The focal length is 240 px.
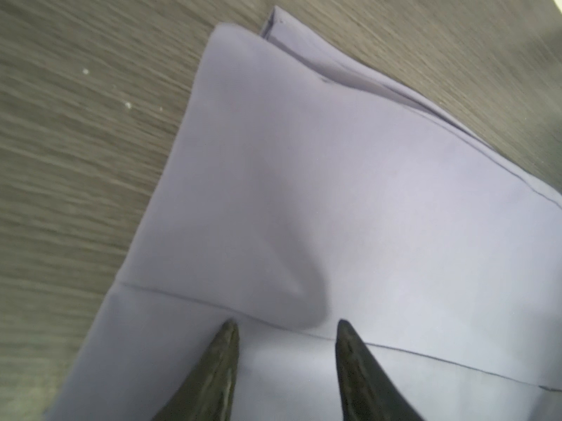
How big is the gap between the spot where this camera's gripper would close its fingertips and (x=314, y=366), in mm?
34

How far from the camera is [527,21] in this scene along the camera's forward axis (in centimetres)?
18.6

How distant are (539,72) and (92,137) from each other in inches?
12.54

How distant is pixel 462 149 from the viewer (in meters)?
0.145

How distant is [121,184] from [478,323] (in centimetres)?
19.5

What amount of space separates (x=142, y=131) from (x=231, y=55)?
0.045 meters

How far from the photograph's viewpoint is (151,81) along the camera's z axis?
0.283ft

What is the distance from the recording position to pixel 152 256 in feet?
0.287

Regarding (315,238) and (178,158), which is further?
(315,238)

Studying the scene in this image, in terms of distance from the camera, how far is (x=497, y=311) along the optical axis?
14.7 cm

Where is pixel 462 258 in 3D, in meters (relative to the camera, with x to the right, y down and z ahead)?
(0.104, 0.025, 0.136)

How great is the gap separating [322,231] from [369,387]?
5.9 cm

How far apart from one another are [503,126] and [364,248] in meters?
0.155

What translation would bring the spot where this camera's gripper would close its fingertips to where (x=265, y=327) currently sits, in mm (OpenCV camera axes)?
(-7, 1, 8)

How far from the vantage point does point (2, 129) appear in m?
0.072

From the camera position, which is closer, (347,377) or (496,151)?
(347,377)

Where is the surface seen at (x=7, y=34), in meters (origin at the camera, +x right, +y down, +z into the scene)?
(-0.084, -0.051, 0.071)

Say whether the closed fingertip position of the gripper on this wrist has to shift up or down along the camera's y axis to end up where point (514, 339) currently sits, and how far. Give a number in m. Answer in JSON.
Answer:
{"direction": "down", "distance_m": 0.031}

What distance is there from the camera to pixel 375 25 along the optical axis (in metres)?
0.124

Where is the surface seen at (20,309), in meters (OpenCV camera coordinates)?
(-0.083, 0.029, 0.076)

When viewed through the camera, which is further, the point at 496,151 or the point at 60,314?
the point at 496,151

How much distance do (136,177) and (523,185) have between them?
255mm

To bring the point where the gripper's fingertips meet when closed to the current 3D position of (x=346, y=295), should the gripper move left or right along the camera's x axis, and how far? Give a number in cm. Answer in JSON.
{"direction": "right", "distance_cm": 3.2}

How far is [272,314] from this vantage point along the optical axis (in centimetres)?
10.6

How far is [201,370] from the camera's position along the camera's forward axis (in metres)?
0.070
